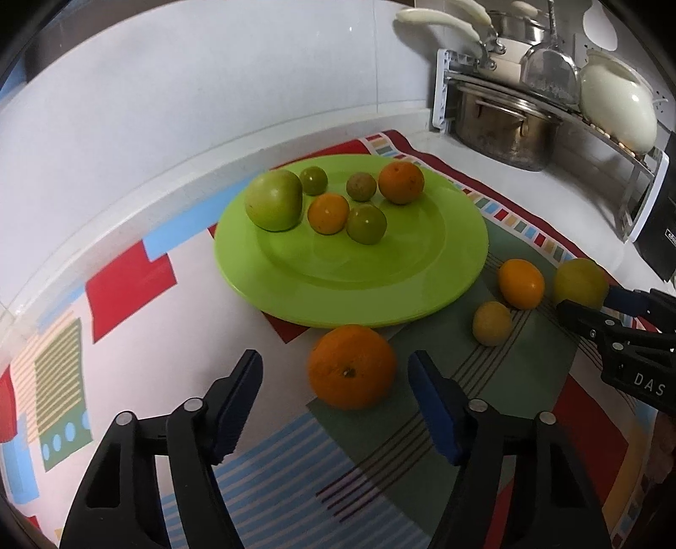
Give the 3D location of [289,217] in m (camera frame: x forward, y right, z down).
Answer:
(0.192, -0.035, -0.053)

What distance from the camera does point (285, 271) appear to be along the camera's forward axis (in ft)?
0.567

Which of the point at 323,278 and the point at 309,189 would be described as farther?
the point at 309,189

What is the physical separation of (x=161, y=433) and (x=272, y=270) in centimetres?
12.6

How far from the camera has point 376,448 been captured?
108 mm

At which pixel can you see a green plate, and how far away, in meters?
(423, 261), 0.173 meters

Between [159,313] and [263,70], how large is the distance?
26.3cm

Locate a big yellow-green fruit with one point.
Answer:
[581,283]

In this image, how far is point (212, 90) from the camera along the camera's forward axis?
18.4 centimetres

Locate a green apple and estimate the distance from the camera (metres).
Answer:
(274, 205), 0.181 metres

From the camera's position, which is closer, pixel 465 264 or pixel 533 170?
pixel 465 264

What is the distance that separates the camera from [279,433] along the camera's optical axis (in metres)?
0.115

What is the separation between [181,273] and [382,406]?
18.6 cm

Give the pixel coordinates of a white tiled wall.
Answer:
(170, 105)

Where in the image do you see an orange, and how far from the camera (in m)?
(401, 183), 0.203 m

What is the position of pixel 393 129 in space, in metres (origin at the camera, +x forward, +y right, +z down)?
(0.347, 0.093, -0.247)

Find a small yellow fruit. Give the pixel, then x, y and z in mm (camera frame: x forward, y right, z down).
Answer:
(492, 323), at (125, 88, 21)

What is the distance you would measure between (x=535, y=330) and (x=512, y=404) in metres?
0.059

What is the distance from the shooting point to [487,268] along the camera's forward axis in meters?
0.176

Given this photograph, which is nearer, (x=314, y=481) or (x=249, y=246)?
(x=314, y=481)

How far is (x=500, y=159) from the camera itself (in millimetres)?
315

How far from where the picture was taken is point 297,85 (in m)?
0.235

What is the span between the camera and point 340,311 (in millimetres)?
141
